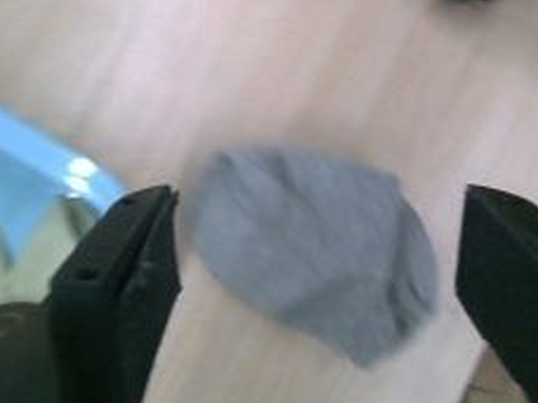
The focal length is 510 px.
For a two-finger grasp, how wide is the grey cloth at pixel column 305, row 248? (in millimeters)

82mm

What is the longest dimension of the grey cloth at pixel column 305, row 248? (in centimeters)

13cm

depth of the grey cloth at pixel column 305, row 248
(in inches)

9in

